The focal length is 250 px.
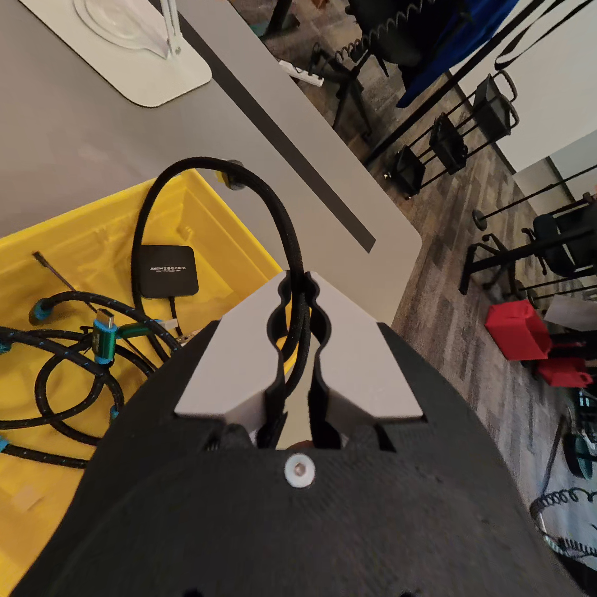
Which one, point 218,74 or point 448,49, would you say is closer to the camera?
point 218,74

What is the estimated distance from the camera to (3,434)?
0.21m

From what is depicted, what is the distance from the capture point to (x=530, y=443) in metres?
2.05

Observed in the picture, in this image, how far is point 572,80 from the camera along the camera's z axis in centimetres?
274.7

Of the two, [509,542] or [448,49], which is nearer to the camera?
[509,542]

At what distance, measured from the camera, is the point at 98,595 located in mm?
36

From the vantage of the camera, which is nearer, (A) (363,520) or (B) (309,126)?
(A) (363,520)

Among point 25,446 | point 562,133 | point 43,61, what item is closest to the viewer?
point 25,446

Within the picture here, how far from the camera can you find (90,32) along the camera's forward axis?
32.9cm

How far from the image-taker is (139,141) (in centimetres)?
33.0

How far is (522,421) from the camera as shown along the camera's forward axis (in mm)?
2065

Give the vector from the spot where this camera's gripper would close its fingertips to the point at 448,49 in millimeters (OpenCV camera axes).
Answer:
(826, -1359, 1230)

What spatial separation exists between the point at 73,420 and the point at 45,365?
0.226 ft

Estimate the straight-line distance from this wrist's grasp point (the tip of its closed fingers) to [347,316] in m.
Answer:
0.06

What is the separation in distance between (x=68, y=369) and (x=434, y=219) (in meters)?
2.48

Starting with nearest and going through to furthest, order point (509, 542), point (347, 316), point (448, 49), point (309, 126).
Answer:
point (509, 542)
point (347, 316)
point (309, 126)
point (448, 49)

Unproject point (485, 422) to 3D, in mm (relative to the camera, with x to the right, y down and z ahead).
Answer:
(1331, 882, 1783)

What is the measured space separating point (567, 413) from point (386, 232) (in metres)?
3.53

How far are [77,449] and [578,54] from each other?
186.02 inches

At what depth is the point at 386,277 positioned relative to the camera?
0.52 metres

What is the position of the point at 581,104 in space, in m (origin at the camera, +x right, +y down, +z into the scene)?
(3.245, -2.220, 2.868)

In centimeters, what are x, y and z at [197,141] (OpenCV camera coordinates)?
(-15.0, -23.4, 37.4)

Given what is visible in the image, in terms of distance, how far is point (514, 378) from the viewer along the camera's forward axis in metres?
2.17

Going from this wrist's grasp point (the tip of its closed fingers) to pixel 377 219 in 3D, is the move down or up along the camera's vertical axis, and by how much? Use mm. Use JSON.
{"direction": "up", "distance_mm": 162}

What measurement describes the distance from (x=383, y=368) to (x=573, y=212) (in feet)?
10.18

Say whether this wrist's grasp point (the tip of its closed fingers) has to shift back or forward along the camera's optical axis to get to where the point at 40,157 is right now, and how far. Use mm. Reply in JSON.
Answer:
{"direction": "forward", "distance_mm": 117}

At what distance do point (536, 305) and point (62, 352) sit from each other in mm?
3983
